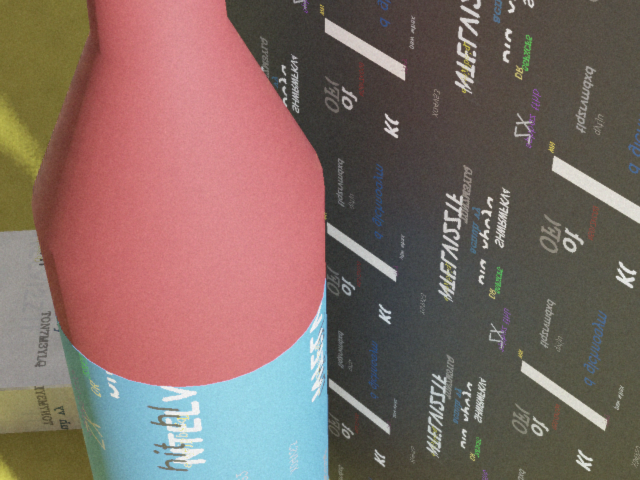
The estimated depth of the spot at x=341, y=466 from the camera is 493mm.
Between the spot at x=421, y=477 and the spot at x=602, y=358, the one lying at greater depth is the spot at x=421, y=477.
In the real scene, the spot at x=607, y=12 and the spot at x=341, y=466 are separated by 256mm, point to point.
